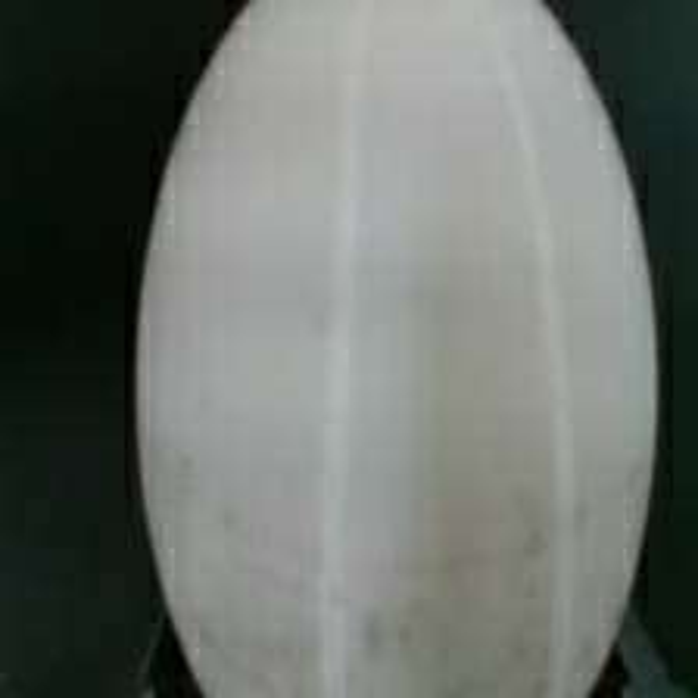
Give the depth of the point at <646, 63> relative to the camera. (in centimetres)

10.4 cm.

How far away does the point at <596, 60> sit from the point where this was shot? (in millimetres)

Roughly 100 mm.

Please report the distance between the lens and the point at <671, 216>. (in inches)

It's about 4.6 in away.

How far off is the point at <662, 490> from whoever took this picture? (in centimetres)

It's 14.6 cm away.

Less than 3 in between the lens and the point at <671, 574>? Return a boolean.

false

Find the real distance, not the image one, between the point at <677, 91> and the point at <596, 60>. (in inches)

My estimate is 0.9 in.

